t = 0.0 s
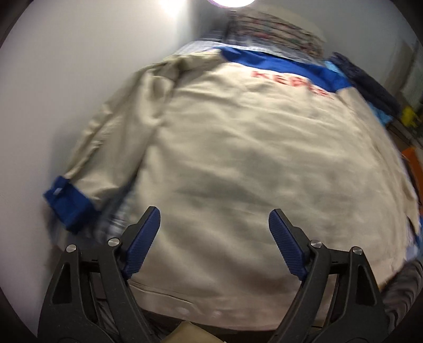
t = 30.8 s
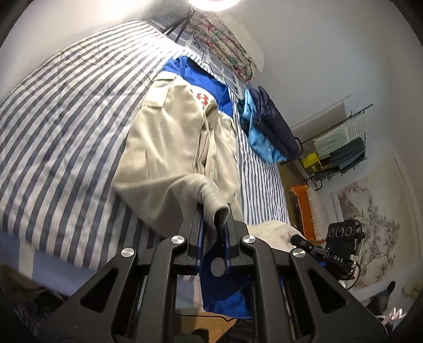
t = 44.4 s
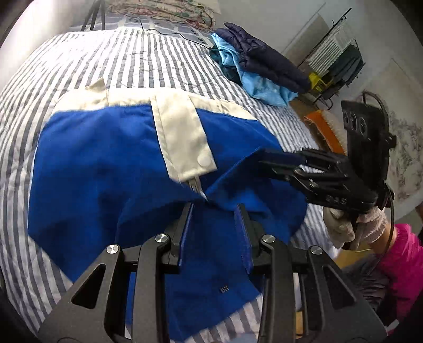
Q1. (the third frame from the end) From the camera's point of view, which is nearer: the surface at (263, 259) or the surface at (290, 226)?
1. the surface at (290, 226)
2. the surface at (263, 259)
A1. 1

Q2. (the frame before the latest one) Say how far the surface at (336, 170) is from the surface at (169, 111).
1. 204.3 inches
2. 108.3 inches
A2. 2

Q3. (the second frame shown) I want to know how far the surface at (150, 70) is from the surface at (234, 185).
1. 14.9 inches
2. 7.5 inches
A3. 1

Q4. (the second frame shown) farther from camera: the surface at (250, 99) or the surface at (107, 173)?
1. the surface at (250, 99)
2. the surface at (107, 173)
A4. 1

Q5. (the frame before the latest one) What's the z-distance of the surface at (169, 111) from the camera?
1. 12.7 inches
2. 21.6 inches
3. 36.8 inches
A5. 1

